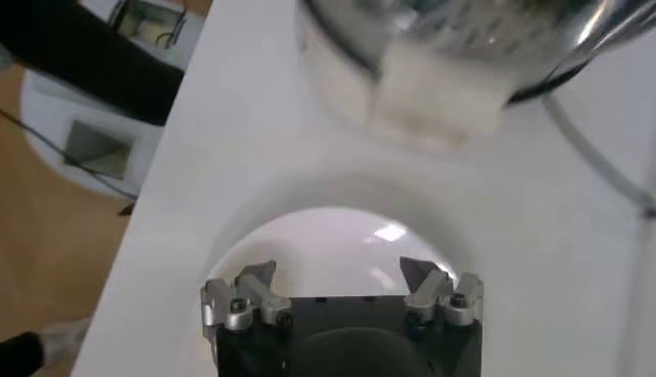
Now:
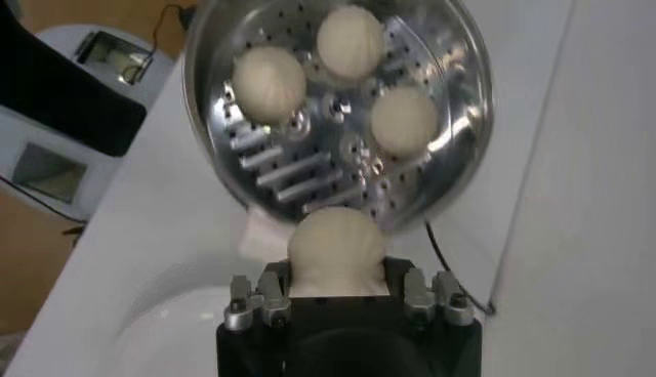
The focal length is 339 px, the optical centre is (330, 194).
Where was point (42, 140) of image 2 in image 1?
[87, 117]
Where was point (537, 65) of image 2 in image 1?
out of view
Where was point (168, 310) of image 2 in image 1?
[259, 243]
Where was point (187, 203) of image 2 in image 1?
[262, 121]
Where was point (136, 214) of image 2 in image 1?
[207, 139]
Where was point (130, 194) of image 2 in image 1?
[197, 116]
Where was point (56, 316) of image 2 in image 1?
[134, 260]
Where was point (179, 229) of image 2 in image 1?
[258, 152]
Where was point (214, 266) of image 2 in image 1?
[303, 192]
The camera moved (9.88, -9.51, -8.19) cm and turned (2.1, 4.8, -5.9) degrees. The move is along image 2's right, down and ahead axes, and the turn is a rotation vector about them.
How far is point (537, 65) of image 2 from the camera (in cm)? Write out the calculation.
Same point in image 1: out of view, so can't triangulate
Estimated depth ≈ 61.8 cm
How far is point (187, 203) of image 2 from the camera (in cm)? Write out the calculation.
Same point in image 1: (262, 121)
Lens distortion: small
With the camera's turn undone = (262, 121) rotated by (-2.1, -4.8, 5.9) degrees = (240, 124)
Disparity in y = 124 - 203 = -79 px
Pixels from centre = 124 - 194 = -70 px
Depth = (focal length × move down - pixels from centre × move ahead) / disparity = (339 × (-9.51) - (-70) × (-8.19)) / (-79) = (-3223.89 - 573.3) / (-79) = -3797.19 / (-79) = 48.1 cm
